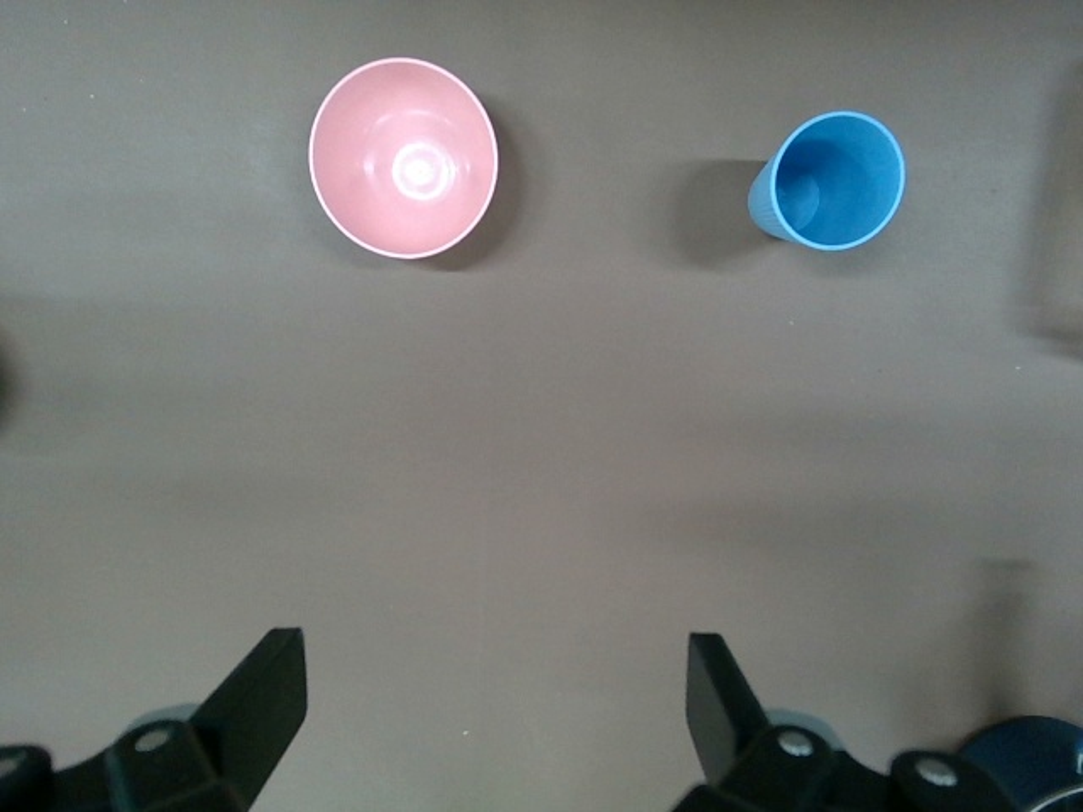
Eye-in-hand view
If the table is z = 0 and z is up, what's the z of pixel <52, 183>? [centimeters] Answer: 0.0
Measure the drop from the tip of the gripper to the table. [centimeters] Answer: 38.9
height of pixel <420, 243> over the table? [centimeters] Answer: 2.9
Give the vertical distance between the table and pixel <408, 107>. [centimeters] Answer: 2.2
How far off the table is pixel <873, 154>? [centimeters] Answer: 8.8
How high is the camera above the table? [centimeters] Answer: 53.6
